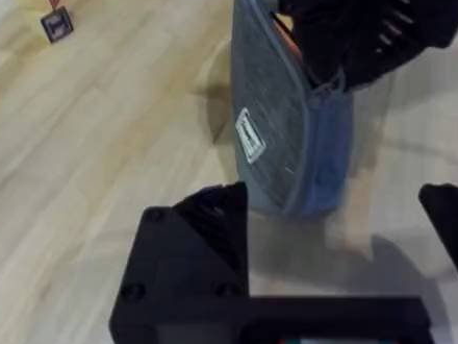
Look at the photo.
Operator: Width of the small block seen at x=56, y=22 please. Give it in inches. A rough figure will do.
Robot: Something like 1 inch.
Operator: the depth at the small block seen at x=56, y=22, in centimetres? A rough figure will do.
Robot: Roughly 38 centimetres.
